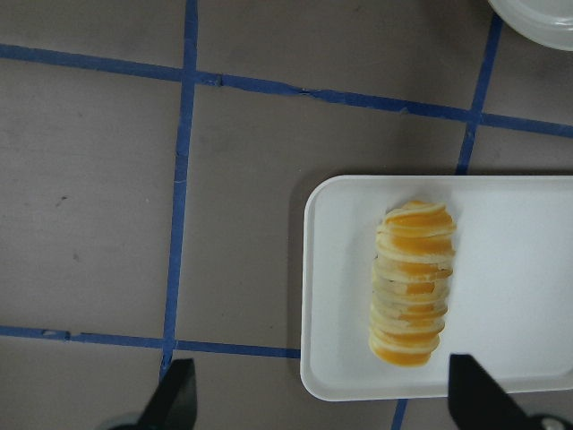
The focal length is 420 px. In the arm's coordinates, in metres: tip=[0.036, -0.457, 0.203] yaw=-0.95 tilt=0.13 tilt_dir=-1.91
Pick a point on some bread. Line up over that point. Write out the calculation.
Bread: pixel (413, 282)
Where the gripper would land: (284, 230)
Offset right in the image ≈ 0.101 m
Offset up in the image ≈ -0.036 m
Image right, in the arm's axes = (cos(yaw), sin(yaw)) = (cos(-0.95), sin(-0.95)) = (0.582, -0.813)
Image up, in the arm's axes = (-sin(yaw), cos(yaw)) = (0.813, 0.582)
Move = offset right * image right + offset up * image up = 0.101 * (0.582, -0.813) + (-0.036) * (0.813, 0.582) = (0.030, -0.103) m
Goal = tip + move = (0.036, -0.457) + (0.030, -0.103) = (0.066, -0.560) m
Distance to move = sqrt(0.030^2 + (-0.103)^2) = 0.107 m
Lined up already (within 0.02 m)? 0.107 >= 0.02, so no
